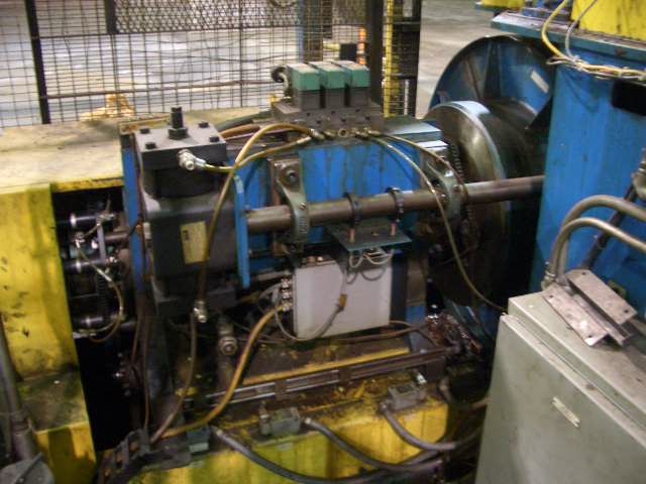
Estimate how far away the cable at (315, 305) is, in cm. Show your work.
Endpoints: (319, 262), (319, 337)
Actual size ≈ 24.0 cm
Apparent size = 337 − 262 = 75 px
Focal length ≈ 650 px
Depth = focal length × actual size ÷ apparent size = 650 × 24.0 ÷ 75 = 208.0 cm
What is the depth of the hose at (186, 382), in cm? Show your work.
Endpoints: (194, 311), (152, 444)
Actual size ≈ 38.9 cm
Apparent size = √((194 − 152)² + (444 − 311)²) = 139 px
Depth = focal length × actual size ÷ apparent size = 650 × 38.9 ÷ 139 = 181.9 cm
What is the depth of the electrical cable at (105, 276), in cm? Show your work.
Endpoints: (80, 238), (89, 338)
Actual size ≈ 29.6 cm
Apparent size = √((89 − 80)² + (338 − 238)²) = 100 px
Depth = focal length × actual size ÷ apparent size = 650 × 29.6 ÷ 100 = 192.4 cm
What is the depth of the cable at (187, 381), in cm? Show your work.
Endpoints: (196, 315), (154, 444)
Actual size ≈ 37.9 cm
Apparent size = √((196 − 154)² + (444 − 315)²) = 136 px
Depth = focal length × actual size ÷ apparent size = 650 × 37.9 ÷ 136 = 181.1 cm
